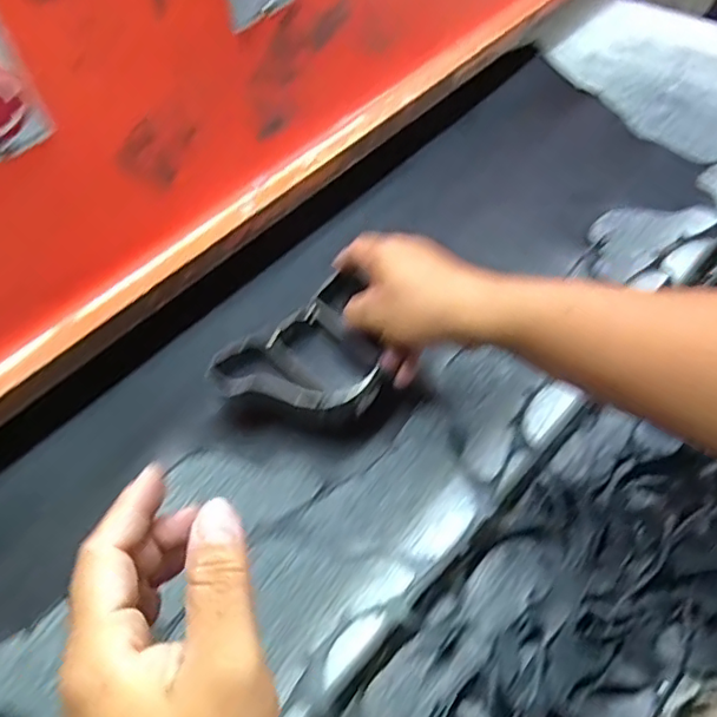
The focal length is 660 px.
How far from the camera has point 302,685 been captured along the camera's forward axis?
0.38m

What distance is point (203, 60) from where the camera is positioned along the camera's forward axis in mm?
449

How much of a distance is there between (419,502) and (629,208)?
0.37 m

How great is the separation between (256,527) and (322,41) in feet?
1.23

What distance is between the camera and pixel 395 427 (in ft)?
1.59

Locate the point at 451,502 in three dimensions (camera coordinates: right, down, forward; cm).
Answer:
(6.3, 9.9, 44.9)

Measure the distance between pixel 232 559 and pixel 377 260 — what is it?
25.5 centimetres

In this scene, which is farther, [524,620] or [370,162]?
[370,162]

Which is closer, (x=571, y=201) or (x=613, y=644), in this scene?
(x=613, y=644)

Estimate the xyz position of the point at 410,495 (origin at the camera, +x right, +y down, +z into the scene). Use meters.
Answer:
(0.036, 0.095, 0.454)

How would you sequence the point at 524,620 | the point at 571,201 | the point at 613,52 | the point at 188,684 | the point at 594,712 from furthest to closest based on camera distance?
1. the point at 613,52
2. the point at 571,201
3. the point at 524,620
4. the point at 594,712
5. the point at 188,684

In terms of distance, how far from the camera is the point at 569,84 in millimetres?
741

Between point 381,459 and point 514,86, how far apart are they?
504mm

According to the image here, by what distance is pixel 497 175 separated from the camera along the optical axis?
0.68 metres

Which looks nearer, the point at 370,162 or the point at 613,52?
the point at 370,162

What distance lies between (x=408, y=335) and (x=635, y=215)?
309mm

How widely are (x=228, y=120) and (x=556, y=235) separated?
1.027ft

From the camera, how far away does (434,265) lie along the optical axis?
1.356 ft

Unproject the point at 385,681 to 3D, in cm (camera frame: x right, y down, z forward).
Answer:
(1.7, 20.4, 41.6)

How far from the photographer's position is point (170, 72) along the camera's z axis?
0.44 metres

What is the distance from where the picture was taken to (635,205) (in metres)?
0.63

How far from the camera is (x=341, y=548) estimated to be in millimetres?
429

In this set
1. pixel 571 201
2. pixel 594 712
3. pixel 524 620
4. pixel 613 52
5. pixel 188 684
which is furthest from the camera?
pixel 613 52
